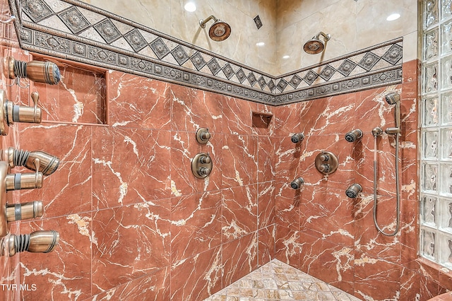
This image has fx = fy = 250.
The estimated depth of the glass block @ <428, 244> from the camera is 147 cm.
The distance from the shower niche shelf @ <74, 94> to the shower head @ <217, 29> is 91 cm.
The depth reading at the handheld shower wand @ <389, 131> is 153 cm.
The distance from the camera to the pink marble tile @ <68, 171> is 121 cm.
